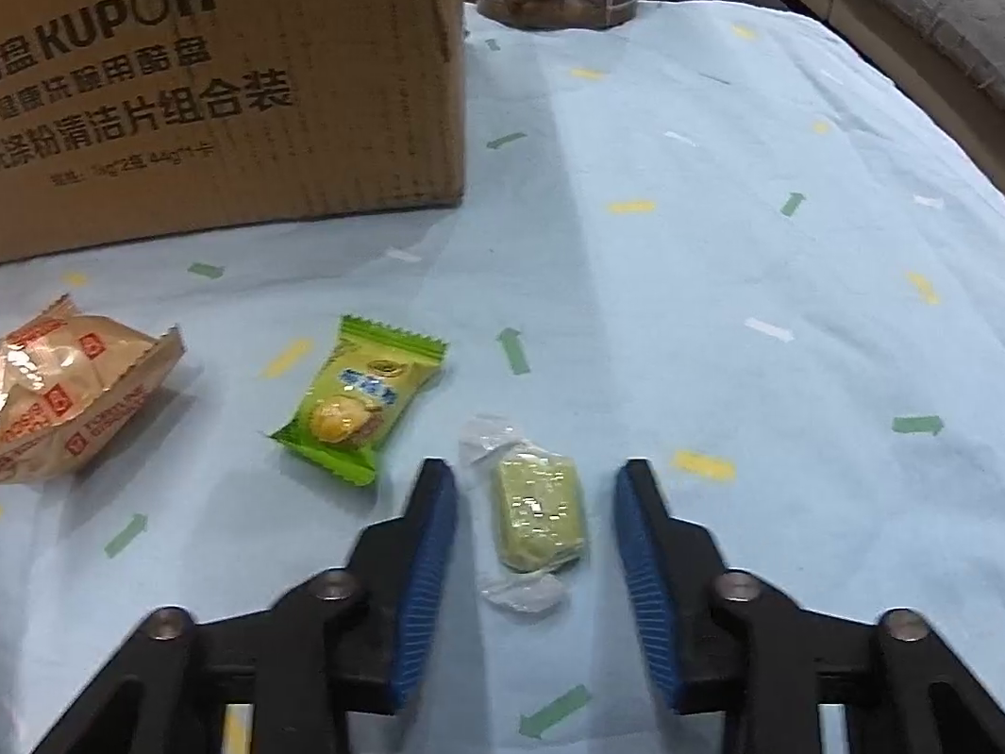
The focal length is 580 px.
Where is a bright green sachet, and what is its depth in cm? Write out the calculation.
Position in the image: (361, 397)
Opposite edges: (319, 369), (401, 416)
Size in pixels = sqrt((401 - 319)^2 + (416 - 369)^2) = 95 px
Actual size: about 2.2 cm
Depth = focal length * actual size / size in pixels = 580 * 2.2 / 95 = 13.4 cm
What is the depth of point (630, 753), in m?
0.088
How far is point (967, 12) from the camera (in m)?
0.580
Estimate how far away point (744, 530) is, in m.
0.118
